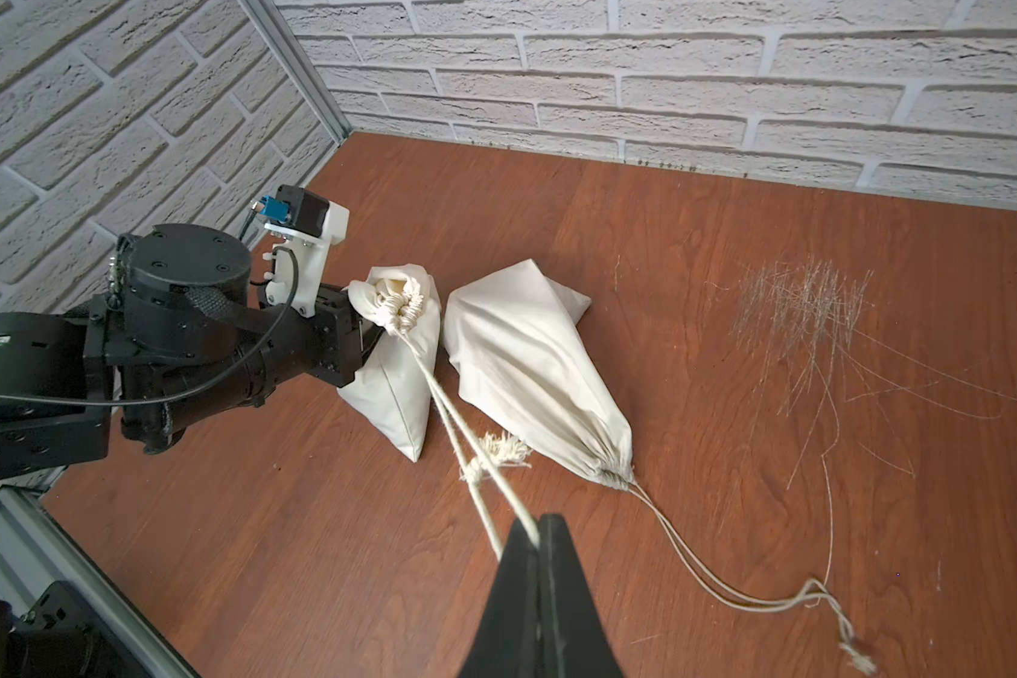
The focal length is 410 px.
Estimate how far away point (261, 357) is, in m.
0.284
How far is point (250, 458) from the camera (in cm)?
49.4
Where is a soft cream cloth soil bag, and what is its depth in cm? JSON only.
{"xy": [532, 380], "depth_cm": 38.8}
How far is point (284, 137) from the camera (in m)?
0.778
